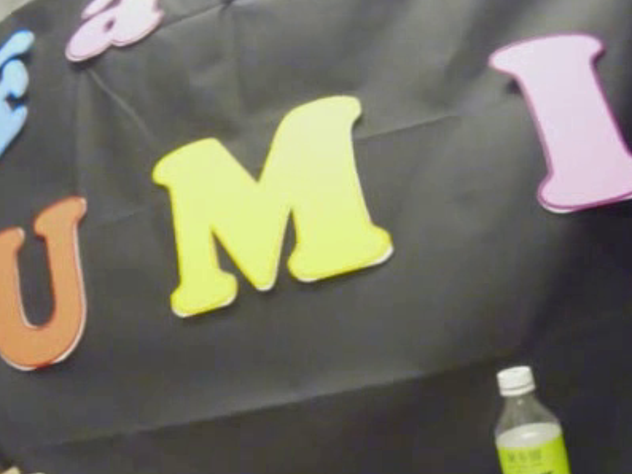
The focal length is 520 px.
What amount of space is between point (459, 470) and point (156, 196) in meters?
0.67

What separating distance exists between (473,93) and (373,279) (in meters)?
0.33

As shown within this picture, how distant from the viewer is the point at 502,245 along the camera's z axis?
0.63 metres

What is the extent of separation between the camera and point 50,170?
896 mm

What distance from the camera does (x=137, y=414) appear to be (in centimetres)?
75.7

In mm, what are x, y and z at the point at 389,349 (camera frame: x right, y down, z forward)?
(96, 169, 664)

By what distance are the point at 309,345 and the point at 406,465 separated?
0.23m

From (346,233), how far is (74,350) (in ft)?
1.72

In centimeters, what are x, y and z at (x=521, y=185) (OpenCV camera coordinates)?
(26.0, -8.3, 63.0)

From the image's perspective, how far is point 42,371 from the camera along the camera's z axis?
0.82 m

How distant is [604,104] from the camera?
0.59 metres

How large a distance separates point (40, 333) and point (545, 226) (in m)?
0.86

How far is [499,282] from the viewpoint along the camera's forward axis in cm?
62.5

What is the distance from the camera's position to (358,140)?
0.74 meters

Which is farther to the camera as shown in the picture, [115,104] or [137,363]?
[115,104]

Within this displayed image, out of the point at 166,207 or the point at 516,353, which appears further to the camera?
the point at 166,207

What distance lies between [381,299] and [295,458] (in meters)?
0.29

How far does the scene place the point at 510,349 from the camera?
611 mm

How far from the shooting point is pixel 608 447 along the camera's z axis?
0.56m

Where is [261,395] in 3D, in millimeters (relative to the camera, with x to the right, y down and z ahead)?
(-85, 250, 707)

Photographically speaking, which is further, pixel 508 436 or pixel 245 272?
pixel 245 272

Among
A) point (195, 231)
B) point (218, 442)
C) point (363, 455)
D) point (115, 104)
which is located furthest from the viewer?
point (115, 104)

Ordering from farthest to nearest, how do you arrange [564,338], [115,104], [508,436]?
1. [115,104]
2. [564,338]
3. [508,436]
